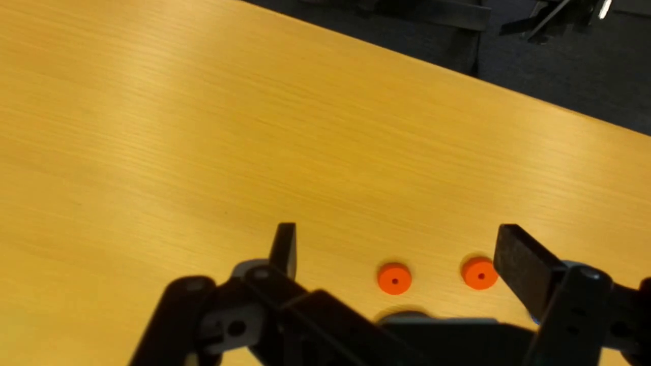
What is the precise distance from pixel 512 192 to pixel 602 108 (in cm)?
123.7

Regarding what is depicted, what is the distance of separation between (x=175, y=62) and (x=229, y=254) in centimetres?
21.1

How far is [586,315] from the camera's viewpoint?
8.9 cm

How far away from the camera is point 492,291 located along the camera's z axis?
42.2cm

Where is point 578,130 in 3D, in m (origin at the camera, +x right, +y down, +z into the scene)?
(0.242, -0.053, 0.361)

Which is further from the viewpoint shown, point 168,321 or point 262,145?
point 262,145

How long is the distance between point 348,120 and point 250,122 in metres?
0.098

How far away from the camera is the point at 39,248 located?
434 millimetres

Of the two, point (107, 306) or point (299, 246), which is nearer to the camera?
point (299, 246)

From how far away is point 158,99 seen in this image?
37.3 centimetres

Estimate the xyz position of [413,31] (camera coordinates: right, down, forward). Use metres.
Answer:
(0.292, -0.519, 1.259)

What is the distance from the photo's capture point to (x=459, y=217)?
396 mm

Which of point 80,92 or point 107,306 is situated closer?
point 80,92

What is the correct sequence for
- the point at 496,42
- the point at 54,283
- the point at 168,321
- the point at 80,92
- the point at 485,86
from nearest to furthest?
the point at 168,321, the point at 485,86, the point at 80,92, the point at 54,283, the point at 496,42

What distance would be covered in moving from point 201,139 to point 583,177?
0.389 m

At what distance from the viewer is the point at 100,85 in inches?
14.65

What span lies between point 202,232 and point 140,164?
0.097 meters

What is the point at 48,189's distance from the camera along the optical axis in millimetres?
411

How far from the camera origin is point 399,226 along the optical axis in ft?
1.322

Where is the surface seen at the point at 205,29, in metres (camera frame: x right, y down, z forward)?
(-0.114, -0.146, 0.350)

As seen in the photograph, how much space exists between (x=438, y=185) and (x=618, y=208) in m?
0.185

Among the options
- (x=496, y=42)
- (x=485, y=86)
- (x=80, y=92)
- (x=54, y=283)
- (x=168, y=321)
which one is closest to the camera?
(x=168, y=321)

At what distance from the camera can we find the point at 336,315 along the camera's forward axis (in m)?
0.088
